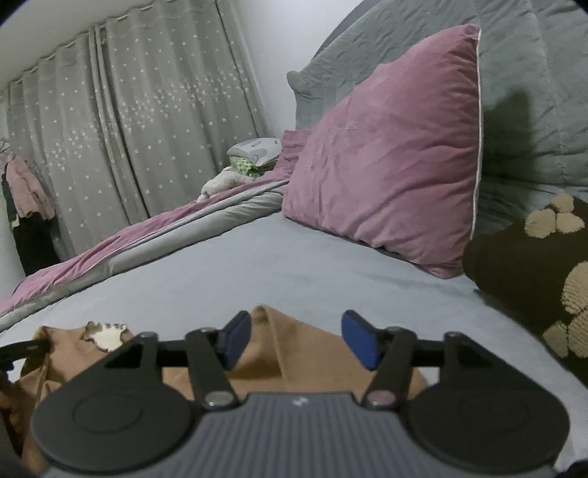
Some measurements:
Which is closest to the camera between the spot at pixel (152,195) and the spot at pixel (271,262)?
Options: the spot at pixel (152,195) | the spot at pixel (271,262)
the spot at pixel (271,262)
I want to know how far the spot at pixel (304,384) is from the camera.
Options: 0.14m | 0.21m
0.21m
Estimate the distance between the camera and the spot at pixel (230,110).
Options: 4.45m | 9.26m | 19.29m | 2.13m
2.13m
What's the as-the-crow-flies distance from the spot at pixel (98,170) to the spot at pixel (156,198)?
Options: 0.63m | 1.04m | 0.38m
0.63m
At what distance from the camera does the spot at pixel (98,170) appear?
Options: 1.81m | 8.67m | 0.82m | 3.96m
1.81m
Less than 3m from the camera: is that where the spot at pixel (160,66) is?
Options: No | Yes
Yes
